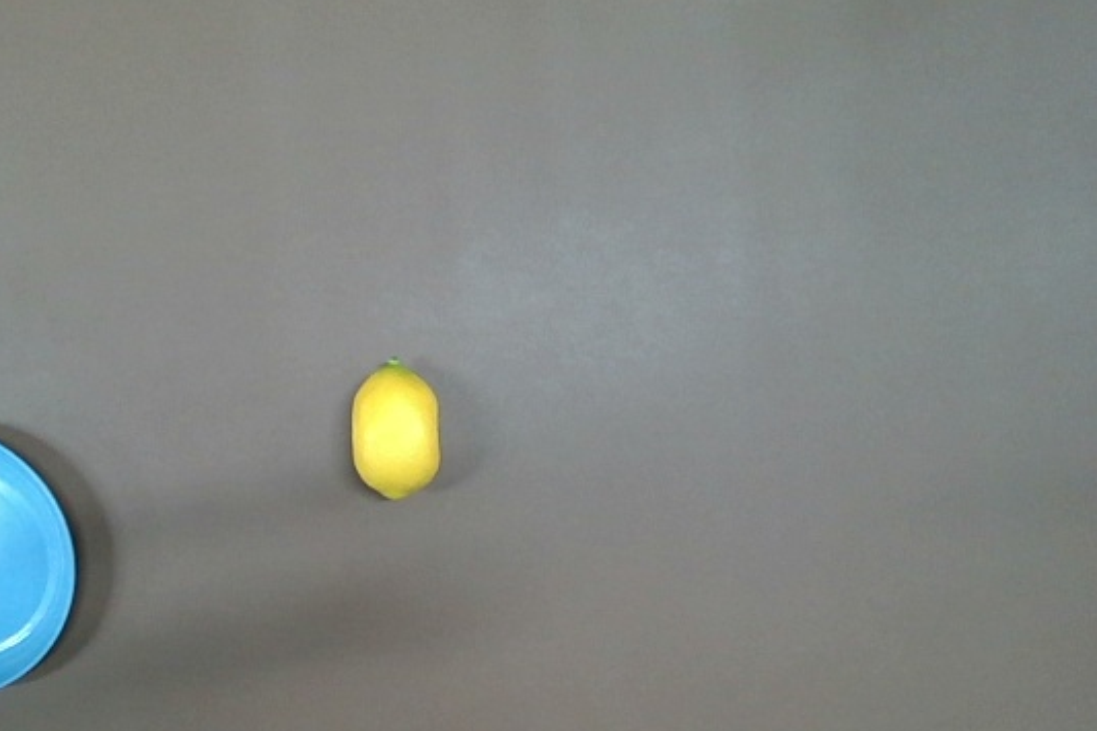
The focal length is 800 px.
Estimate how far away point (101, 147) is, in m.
0.545
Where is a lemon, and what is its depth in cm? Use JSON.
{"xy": [394, 408], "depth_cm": 51.1}
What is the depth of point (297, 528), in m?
0.581
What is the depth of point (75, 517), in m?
0.581
